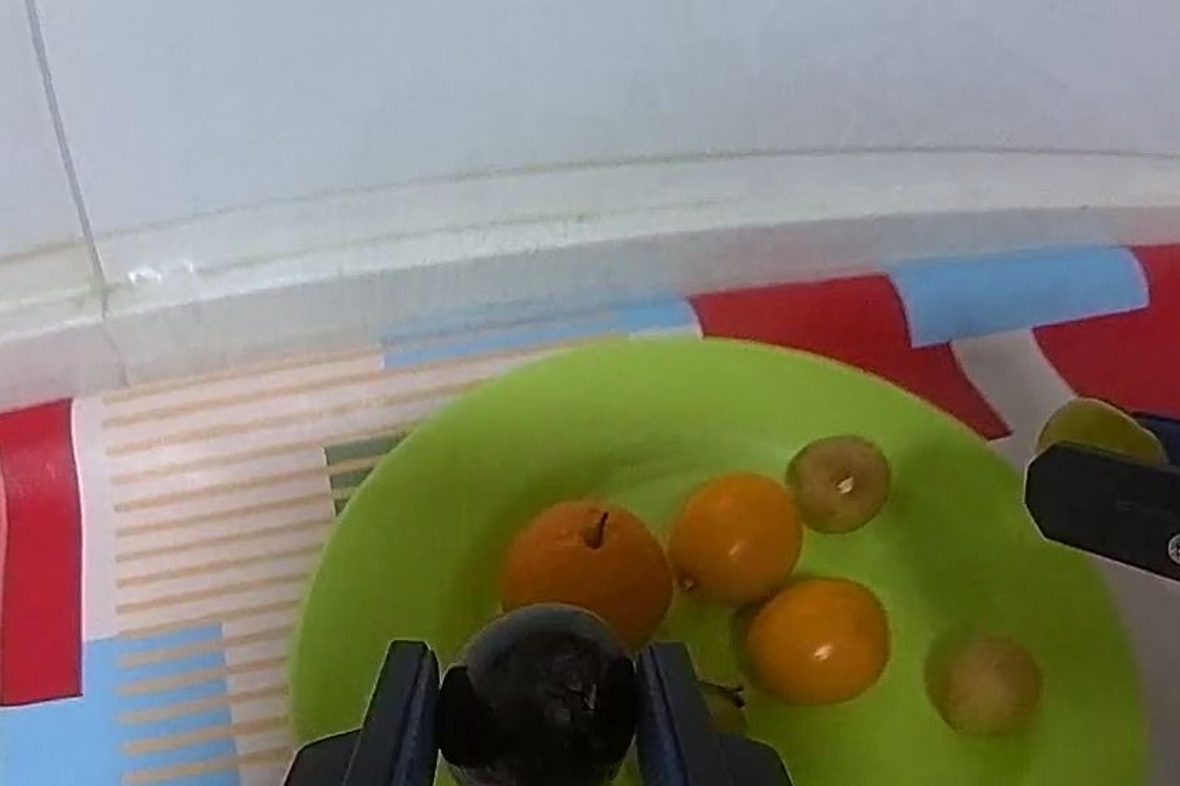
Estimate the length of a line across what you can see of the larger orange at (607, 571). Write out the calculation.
Real size ≈ 3.9 cm
Edges: (510, 542), (673, 592)
Size in the image = √((673 − 510)² + (592 − 542)²) = 170 px
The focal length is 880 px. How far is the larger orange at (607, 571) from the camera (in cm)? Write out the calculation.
Depth = focal length × real size / size in the image = 880 × 3.9 / 170 = 20.2 cm
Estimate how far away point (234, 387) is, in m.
0.256
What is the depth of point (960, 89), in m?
0.282
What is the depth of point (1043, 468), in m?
0.140
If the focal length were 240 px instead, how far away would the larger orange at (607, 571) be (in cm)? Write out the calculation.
Depth = focal length × real size / size in the image = 240 × 3.9 / 170 = 5.5 cm
